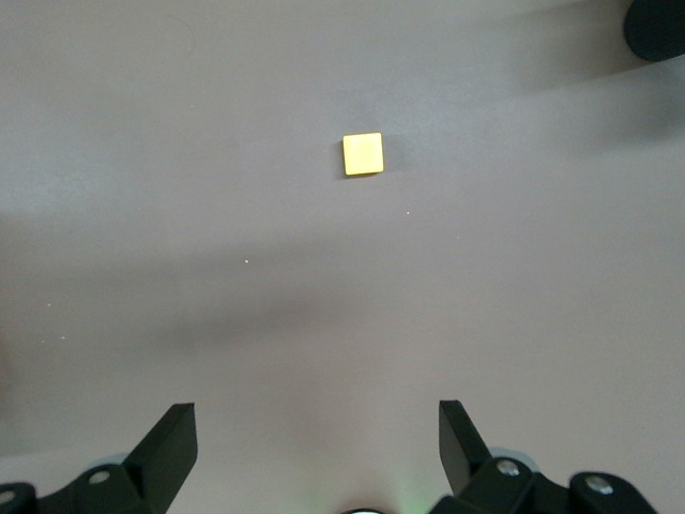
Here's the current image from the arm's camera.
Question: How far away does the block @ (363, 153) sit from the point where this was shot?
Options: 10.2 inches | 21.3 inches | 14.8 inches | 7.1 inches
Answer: 21.3 inches

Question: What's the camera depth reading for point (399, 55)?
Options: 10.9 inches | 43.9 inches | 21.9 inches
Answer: 21.9 inches

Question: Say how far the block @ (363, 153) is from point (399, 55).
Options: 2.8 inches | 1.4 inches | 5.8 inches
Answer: 5.8 inches

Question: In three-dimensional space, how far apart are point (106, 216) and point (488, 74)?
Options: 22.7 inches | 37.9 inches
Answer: 22.7 inches

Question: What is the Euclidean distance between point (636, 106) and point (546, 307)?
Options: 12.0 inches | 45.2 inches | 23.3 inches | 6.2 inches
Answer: 12.0 inches

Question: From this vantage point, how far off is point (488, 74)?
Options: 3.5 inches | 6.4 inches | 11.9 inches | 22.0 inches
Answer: 22.0 inches

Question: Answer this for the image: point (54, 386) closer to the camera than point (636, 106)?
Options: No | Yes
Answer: No

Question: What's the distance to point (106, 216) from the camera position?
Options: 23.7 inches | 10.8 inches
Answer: 23.7 inches

